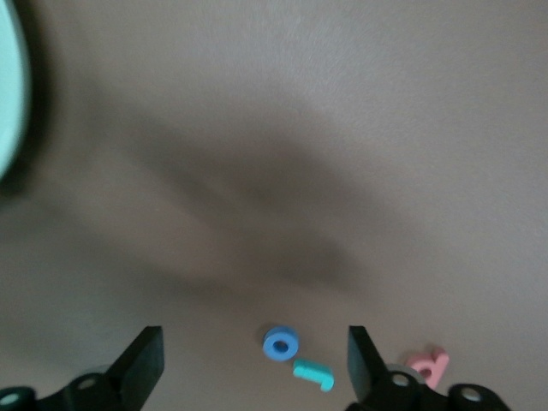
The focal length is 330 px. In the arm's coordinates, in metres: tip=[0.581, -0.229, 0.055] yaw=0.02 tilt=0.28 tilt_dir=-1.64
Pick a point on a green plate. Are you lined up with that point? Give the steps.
Green plate: pixel (20, 100)
Where the gripper would land: (263, 269)
Error right in the image ≈ -0.118 m
Error up in the image ≈ 0.111 m
Image right, in the arm's axes = (cos(yaw), sin(yaw)) = (cos(0.02), sin(0.02)) = (1.000, 0.020)
Image up, in the arm's axes = (-sin(yaw), cos(yaw)) = (-0.020, 1.000)
Move = error right · image right + error up · image up = -0.118 · (1.000, 0.020) + 0.111 · (-0.020, 1.000) = (-0.120, 0.109) m
New position = tip + move = (0.581, -0.229) + (-0.120, 0.109) = (0.461, -0.120) m
Distance to move = √((-0.120)² + 0.109²) = 0.162 m
Lined up (within 0.02 m)? 0.162 ≥ 0.02, so no
